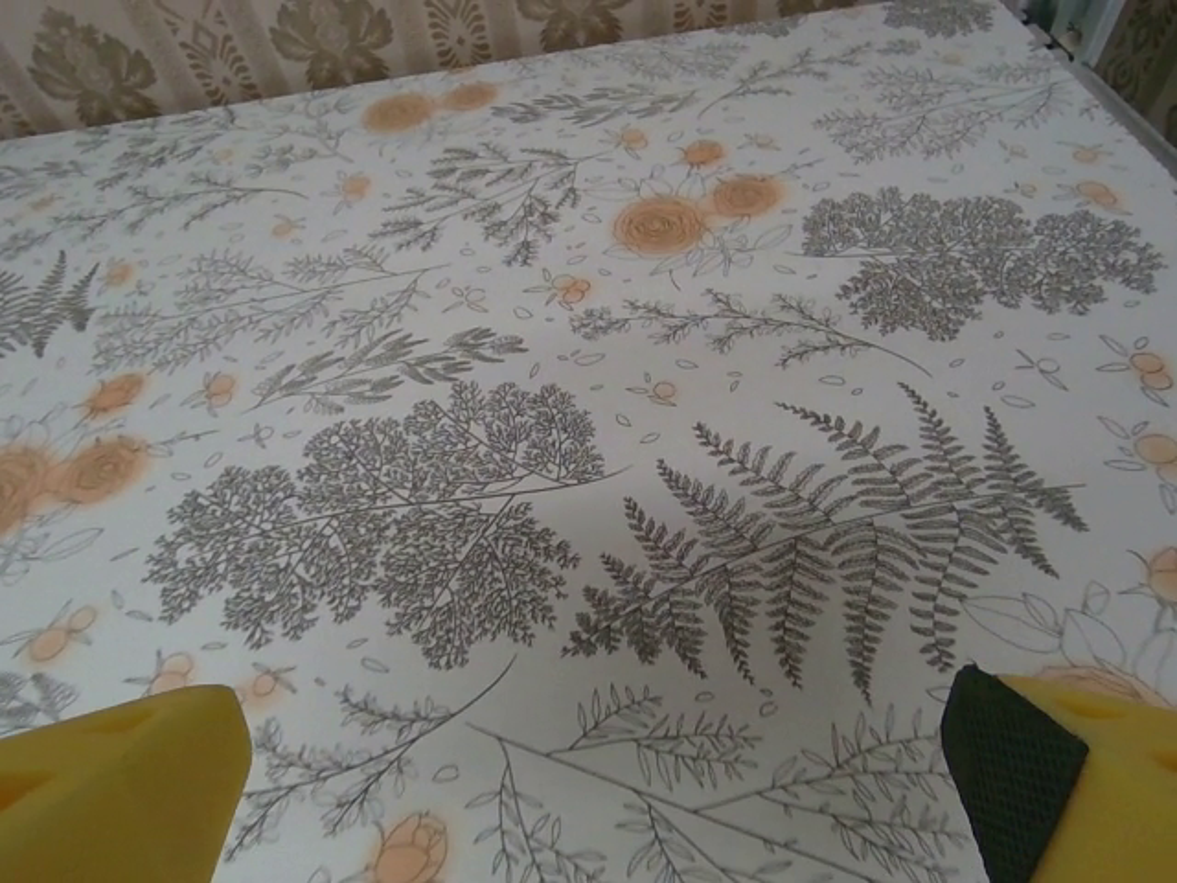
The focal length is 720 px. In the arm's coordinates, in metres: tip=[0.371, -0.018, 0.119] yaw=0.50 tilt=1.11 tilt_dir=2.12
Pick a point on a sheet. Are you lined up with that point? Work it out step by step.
Sheet: at (591, 427)
Spot straight below the gripper: (649, 846)
Gap right in the image ≈ -0.012 m
Gap up in the image ≈ 0.131 m
Image right, in the arm's axes = (cos(yaw), sin(yaw)) = (cos(0.50), sin(0.50)) = (0.878, 0.479)
Image up, in the arm's axes = (-sin(yaw), cos(yaw)) = (-0.479, 0.878)
Move = gap right · image right + gap up · image up = -0.012 · (0.878, 0.479) + 0.131 · (-0.479, 0.878) = (-0.073, 0.109) m
New position = tip + move = (0.371, -0.018) + (-0.073, 0.109) = (0.298, 0.091) m
Distance to move = √((-0.073)² + 0.109²) = 0.131 m
Lined up (within 0.02 m)? 0.131 ≥ 0.02, so no
